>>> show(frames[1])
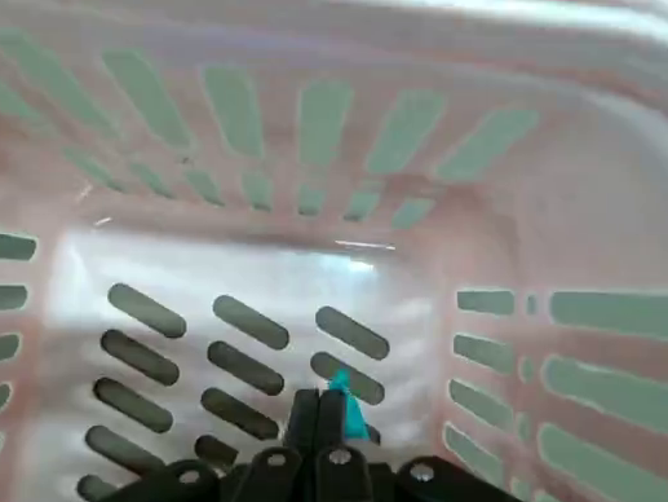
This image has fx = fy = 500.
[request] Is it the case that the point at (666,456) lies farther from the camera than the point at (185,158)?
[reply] nope
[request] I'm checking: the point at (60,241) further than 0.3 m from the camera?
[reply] nope
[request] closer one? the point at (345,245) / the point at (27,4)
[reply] In this photo, of the point at (345,245) and the point at (27,4), the one closer to the camera is the point at (27,4).
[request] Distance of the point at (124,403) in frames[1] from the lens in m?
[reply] The estimated depth of the point at (124,403) in frames[1] from the camera is 0.198 m.
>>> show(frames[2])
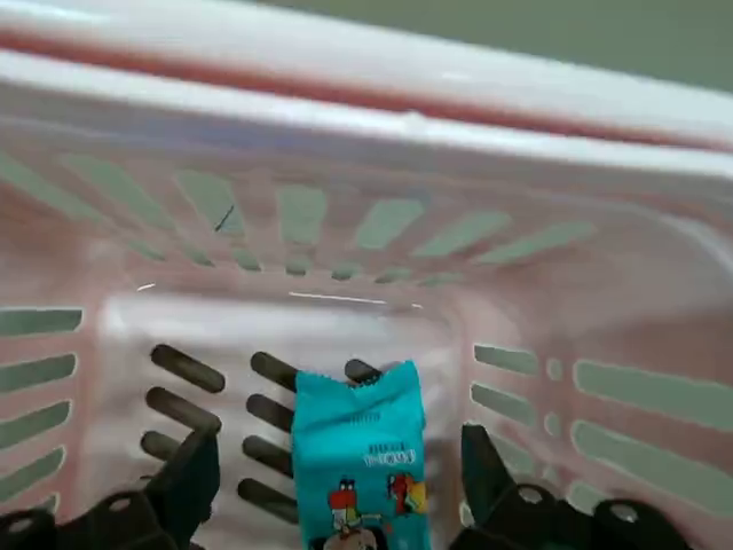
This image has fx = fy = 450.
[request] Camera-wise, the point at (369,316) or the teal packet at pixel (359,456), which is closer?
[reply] Of the point at (369,316) and the teal packet at pixel (359,456), nearest the camera position is the teal packet at pixel (359,456).
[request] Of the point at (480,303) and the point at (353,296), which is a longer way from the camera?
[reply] Out of the point at (480,303) and the point at (353,296), the one further from the camera is the point at (353,296).
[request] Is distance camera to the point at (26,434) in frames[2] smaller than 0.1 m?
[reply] nope
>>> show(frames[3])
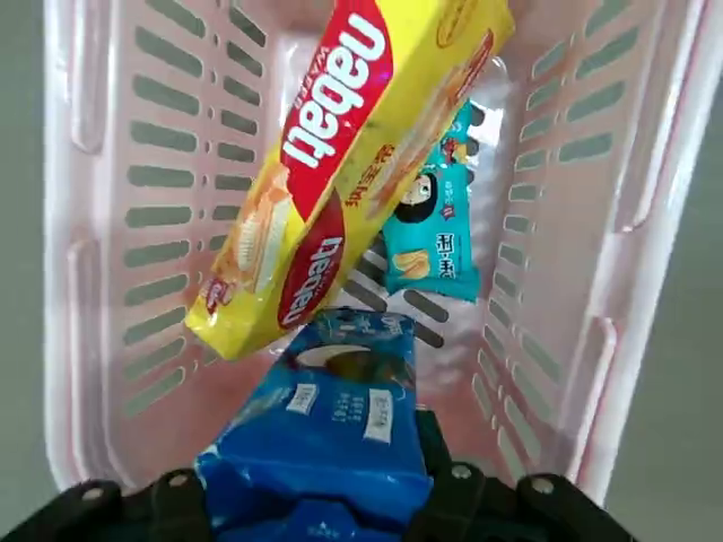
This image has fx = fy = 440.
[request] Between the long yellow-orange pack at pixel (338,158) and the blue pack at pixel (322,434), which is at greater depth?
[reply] Out of the long yellow-orange pack at pixel (338,158) and the blue pack at pixel (322,434), the one further from the camera is the long yellow-orange pack.
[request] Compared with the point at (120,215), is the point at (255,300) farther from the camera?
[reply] yep
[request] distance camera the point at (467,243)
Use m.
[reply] The point at (467,243) lies at roughly 0.246 m from the camera.
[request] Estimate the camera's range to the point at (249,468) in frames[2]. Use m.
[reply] The distance between the lens and the point at (249,468) in frames[2] is 0.191 m.
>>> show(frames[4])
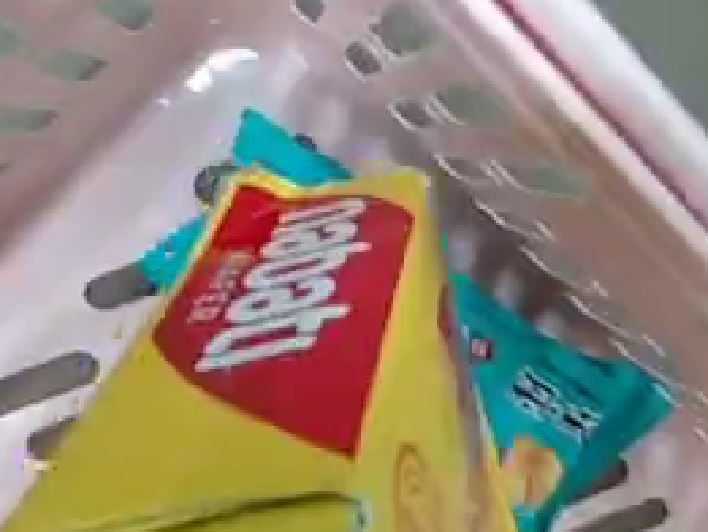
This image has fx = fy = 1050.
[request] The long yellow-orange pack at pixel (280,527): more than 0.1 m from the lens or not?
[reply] nope
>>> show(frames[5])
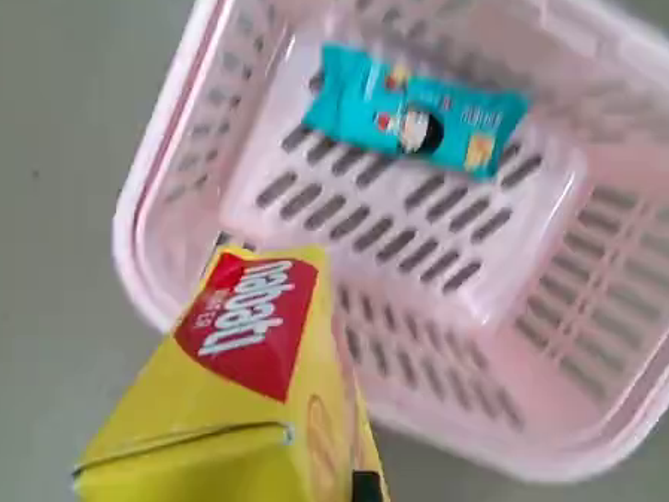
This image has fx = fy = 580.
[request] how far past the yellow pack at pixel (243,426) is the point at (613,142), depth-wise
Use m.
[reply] The point at (613,142) sits deeper in the scene than the yellow pack at pixel (243,426), by 0.283 m.
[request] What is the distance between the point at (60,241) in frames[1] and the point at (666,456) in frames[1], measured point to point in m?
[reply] distance from the point at (60,241) in frames[1] to the point at (666,456) in frames[1] is roughly 0.198 m
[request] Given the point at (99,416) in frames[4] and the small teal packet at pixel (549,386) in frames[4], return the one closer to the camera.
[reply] In the comparison between the point at (99,416) in frames[4] and the small teal packet at pixel (549,386) in frames[4], the closer to the camera is the point at (99,416) in frames[4].
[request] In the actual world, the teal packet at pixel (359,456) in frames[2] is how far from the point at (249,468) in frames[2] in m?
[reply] From the teal packet at pixel (359,456) in frames[2] to the point at (249,468) in frames[2] it is 0.057 m.
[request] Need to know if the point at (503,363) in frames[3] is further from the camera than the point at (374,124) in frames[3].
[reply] yep
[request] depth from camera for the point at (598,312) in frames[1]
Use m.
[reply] In camera coordinates, the point at (598,312) in frames[1] has a depth of 0.110 m.
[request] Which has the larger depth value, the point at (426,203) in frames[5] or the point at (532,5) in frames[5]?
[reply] Depth comparison of the point at (426,203) in frames[5] and the point at (532,5) in frames[5]: the farther is the point at (426,203) in frames[5].
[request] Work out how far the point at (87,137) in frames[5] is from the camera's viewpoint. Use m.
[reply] From the lens, the point at (87,137) in frames[5] is about 0.373 m away.
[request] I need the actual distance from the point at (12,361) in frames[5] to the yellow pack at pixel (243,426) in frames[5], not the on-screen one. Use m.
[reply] The point at (12,361) in frames[5] and the yellow pack at pixel (243,426) in frames[5] are 0.393 m apart.
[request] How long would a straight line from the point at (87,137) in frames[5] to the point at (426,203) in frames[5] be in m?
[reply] The point at (87,137) in frames[5] and the point at (426,203) in frames[5] sit about 0.228 m from each other.
